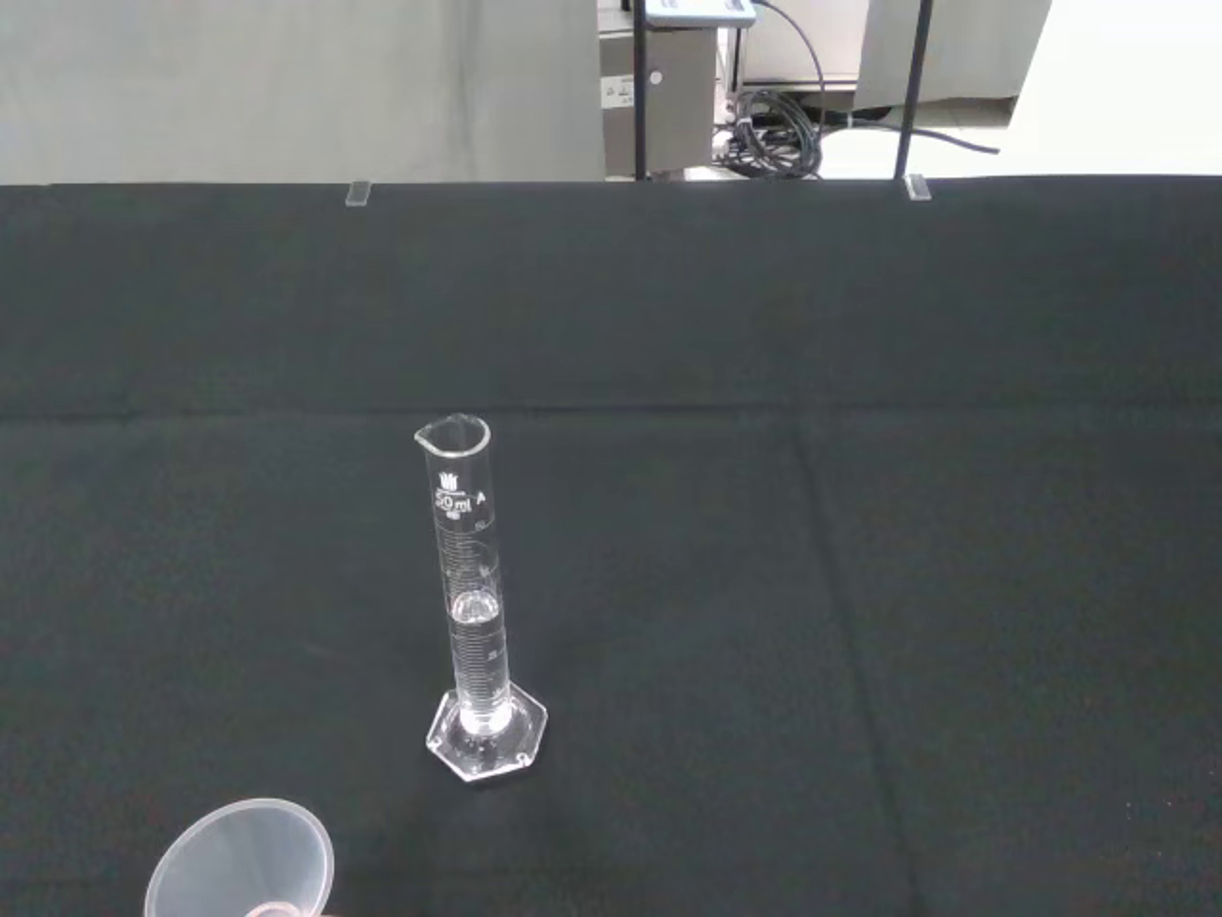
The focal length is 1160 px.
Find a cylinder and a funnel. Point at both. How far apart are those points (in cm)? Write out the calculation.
Cylinder: at (455, 440), depth: about 47.4 cm
Funnel: at (256, 858), depth: about 42.0 cm
Gap across the image: about 16.3 cm
Depth gap = 47.4 - 42.0 = 5.4 cm
Total distance = sqrt(gap across the image^2 + depth gap^2) = sqrt(16.3^2 + 5.4^2) = 17.2 cm
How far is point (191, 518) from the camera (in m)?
0.72
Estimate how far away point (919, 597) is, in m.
0.67
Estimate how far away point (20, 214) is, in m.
1.00
